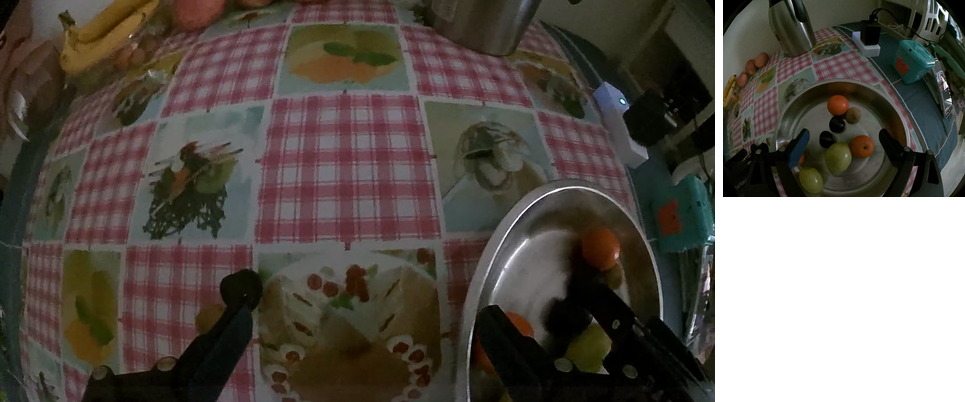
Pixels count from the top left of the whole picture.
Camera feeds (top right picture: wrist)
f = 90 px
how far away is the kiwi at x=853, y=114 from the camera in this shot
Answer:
About 0.150 metres
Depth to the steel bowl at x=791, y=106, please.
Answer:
About 0.156 metres
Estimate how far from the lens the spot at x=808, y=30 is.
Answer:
About 0.215 metres
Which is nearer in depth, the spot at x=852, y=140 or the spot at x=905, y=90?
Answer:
The spot at x=852, y=140
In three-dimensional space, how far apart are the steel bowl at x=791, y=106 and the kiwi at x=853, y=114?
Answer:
About 0.116 metres
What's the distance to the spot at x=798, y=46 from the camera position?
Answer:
About 0.232 metres
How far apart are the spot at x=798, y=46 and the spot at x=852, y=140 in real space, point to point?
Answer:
About 0.307 metres
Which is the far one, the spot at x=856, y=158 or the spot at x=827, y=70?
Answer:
The spot at x=827, y=70
